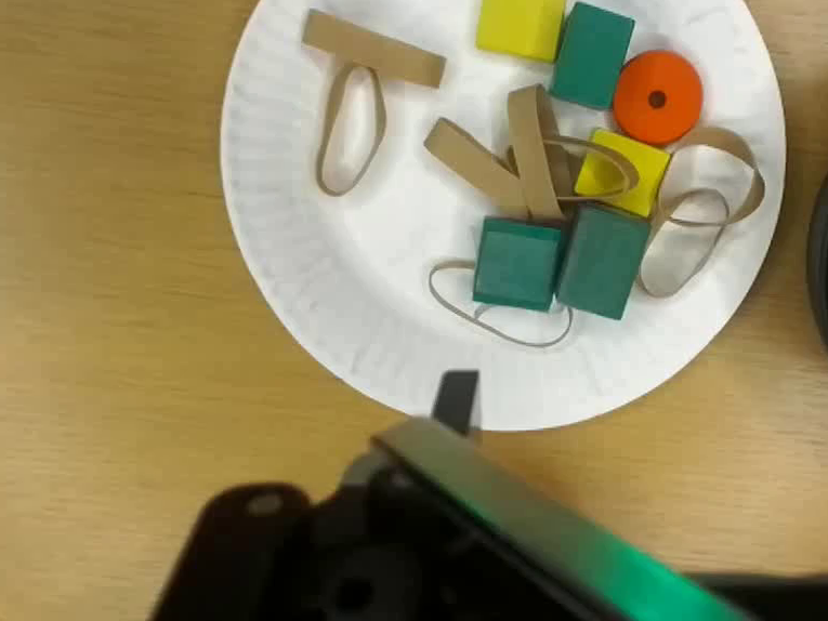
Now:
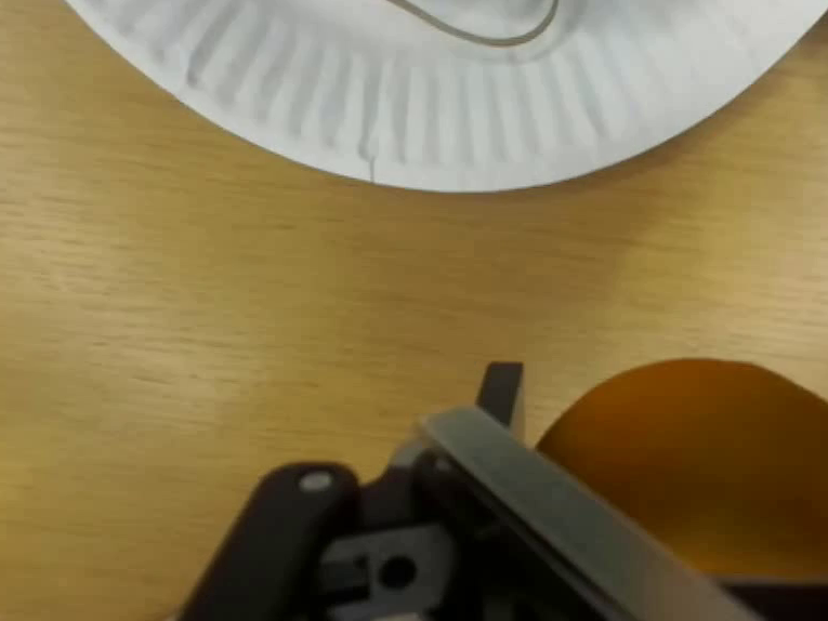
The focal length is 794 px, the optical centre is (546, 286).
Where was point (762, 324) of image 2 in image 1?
[705, 508]
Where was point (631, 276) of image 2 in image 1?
[619, 479]
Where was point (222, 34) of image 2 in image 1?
[372, 342]
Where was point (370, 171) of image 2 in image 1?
hidden
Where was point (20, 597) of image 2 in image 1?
out of view
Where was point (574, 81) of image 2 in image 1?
[581, 363]
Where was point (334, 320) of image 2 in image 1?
hidden
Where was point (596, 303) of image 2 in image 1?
[597, 498]
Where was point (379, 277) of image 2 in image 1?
hidden
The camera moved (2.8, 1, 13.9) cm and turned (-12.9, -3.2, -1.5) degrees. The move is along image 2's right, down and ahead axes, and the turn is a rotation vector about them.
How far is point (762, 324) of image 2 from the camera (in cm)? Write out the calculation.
Same point in image 1: (705, 508)
Lens distortion: small
With the camera's turn undone = (705, 508) rotated by (12.9, 3.2, 1.5) degrees = (742, 330)
Shift in x = 742 - 762 = -20 px
Pixels from centre = 742 - 546 = 196 px
Depth = (focal length * move right - pixels from centre * move ahead) / shift = (794 * 2.8 - 196 * 13.9) / (-20) = (2223.2 - 2724.4) / (-20) = -501.2 / (-20) = 25.1 cm
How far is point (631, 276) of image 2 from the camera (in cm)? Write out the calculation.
Same point in image 1: (619, 479)
Lens distortion: small
With the camera's turn undone = (619, 479) rotated by (12.9, 3.2, 1.5) degrees = (659, 300)
Shift in x = 659 - 631 = 28 px
Pixels from centre = 659 - 546 = 113 px
Depth = (focal length * move right - pixels from centre * move ahead) / shift = (794 * 2.8 - 113 * 13.9) / 28 = (2223.2 - 1570.7) / 28 = 652.5 / 28 = 23.3 cm
